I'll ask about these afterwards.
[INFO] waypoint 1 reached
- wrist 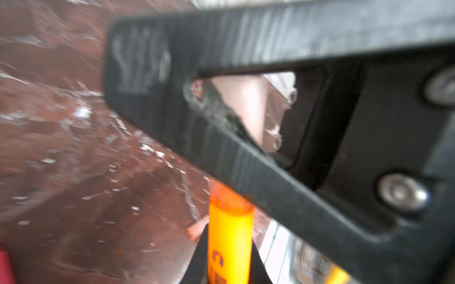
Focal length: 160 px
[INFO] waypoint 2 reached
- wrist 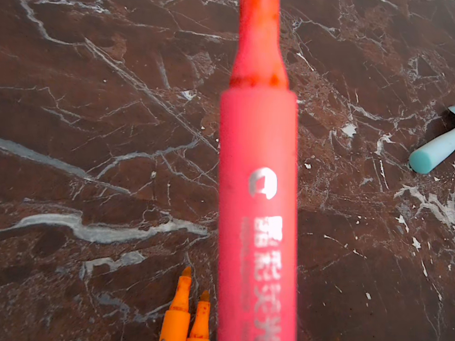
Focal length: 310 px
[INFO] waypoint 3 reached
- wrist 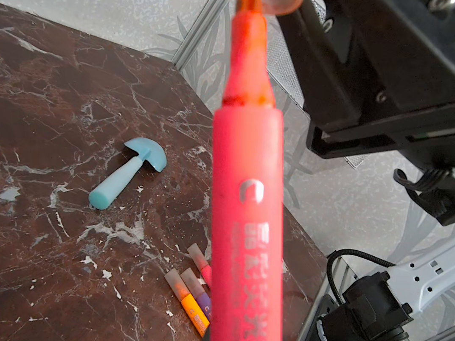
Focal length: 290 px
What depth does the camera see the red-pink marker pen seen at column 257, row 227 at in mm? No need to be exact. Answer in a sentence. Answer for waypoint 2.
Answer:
It's 56 mm away.
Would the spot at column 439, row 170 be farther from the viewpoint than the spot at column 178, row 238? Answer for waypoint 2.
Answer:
yes
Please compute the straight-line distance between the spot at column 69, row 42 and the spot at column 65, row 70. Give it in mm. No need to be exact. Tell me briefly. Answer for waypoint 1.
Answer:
Roughly 70 mm.
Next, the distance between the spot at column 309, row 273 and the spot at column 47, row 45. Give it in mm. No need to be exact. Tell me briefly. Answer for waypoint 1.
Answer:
569 mm or so.
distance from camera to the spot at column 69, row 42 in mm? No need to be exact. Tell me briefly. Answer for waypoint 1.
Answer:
Roughly 289 mm from the viewpoint.
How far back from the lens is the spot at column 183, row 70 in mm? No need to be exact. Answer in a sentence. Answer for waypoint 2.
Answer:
The depth is 288 mm.
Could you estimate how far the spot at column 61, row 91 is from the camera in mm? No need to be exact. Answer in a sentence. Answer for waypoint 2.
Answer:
It's roughly 243 mm from the lens.
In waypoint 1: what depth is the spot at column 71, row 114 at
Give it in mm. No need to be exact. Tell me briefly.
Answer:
About 231 mm from the camera.
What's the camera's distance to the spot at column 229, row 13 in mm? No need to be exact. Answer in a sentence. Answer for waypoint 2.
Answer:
Its depth is about 345 mm.
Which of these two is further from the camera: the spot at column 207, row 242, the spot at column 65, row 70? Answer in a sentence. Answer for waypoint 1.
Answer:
The spot at column 65, row 70 is the more distant one.
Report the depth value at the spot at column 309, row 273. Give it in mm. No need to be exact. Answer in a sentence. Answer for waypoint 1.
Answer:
I'd estimate 272 mm.
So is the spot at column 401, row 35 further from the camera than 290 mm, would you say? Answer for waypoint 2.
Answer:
yes
